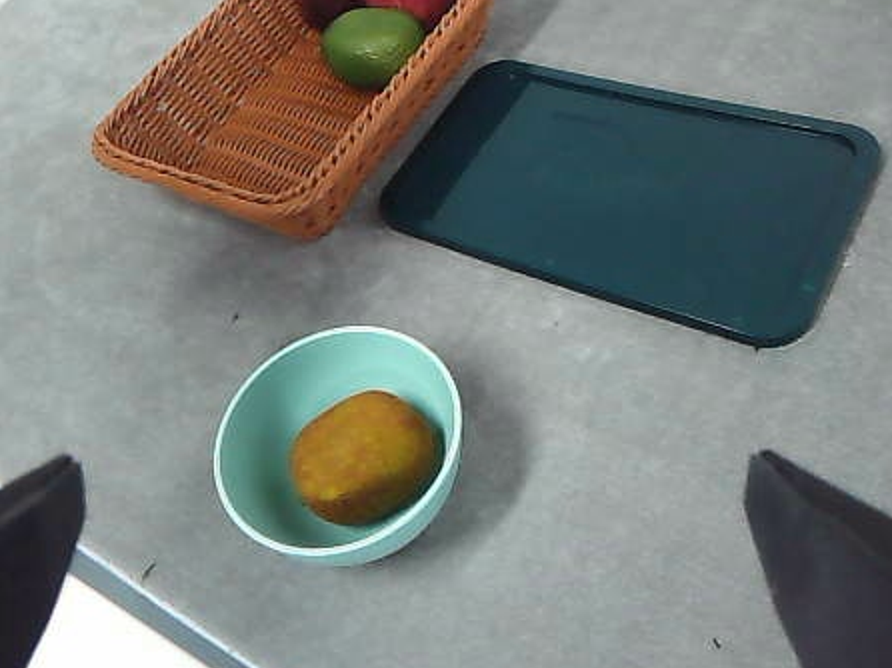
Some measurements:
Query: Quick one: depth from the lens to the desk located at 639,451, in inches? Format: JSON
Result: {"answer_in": 17.4}
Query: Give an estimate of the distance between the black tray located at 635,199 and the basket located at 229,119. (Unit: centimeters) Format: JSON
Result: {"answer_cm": 30.5}
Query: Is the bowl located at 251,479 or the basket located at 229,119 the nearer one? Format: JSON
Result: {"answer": "bowl"}
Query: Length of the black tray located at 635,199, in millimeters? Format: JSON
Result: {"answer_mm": 270}
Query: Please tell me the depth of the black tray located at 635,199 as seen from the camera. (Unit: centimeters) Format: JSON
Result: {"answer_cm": 53.7}
